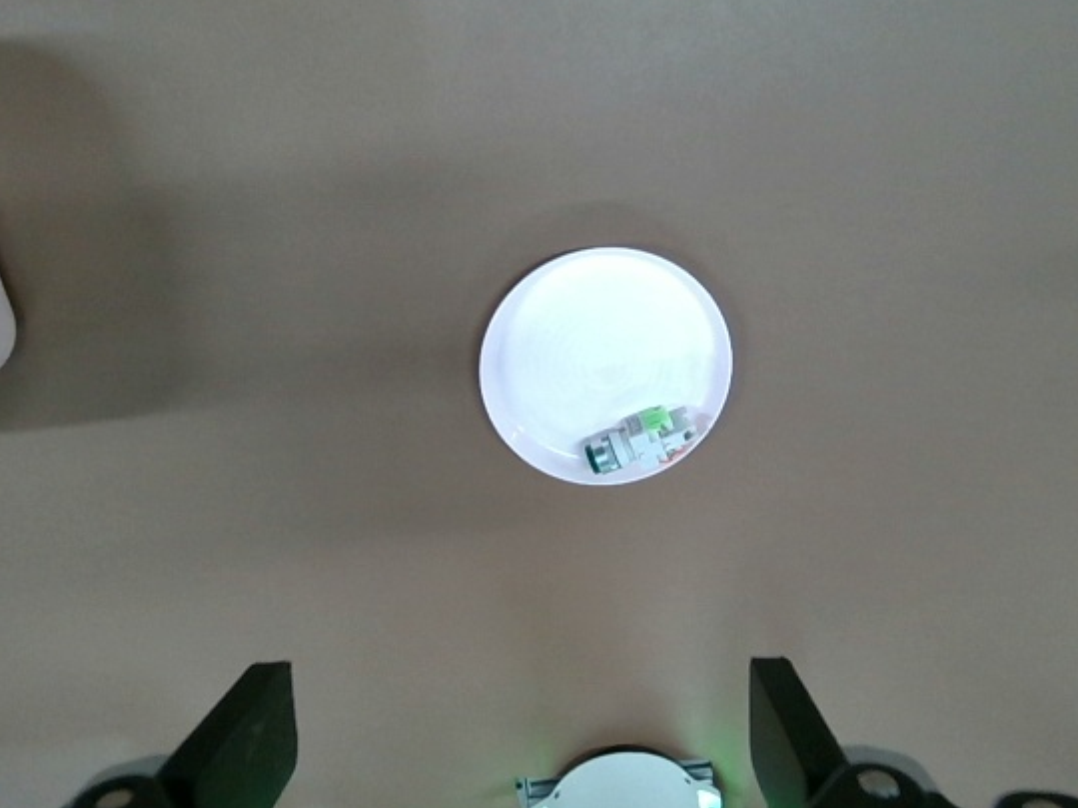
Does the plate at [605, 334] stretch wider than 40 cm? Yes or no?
no
